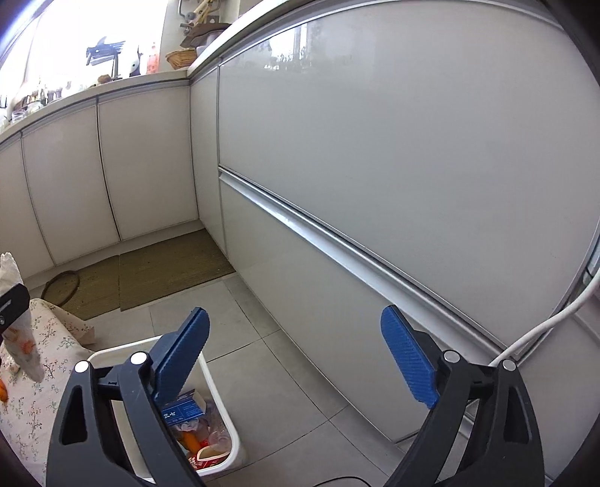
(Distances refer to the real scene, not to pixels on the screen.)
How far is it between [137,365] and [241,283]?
29.87 inches

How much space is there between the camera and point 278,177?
1.196ft

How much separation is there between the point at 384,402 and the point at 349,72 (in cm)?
45.1

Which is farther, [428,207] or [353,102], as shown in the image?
[353,102]

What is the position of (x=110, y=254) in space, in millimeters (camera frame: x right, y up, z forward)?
(-862, -29, 828)

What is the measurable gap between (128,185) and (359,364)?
99.7cm

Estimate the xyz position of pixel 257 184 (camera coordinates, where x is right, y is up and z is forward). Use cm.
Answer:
(-7.3, 12.3, 43.1)

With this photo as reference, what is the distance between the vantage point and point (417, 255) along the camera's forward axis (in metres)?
0.201

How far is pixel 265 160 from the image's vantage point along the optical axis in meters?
0.383

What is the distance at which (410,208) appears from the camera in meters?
0.195

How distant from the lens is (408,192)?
192 mm

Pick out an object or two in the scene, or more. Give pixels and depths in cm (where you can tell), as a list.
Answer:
- white cable [542,325]
- bin [231,431]: 19.7 cm

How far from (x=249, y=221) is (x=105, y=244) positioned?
2.600ft

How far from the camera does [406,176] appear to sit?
18.8cm

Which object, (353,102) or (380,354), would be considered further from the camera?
(380,354)

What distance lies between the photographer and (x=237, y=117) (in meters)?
0.431

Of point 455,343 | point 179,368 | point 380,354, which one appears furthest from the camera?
point 380,354

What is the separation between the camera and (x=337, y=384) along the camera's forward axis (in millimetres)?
395
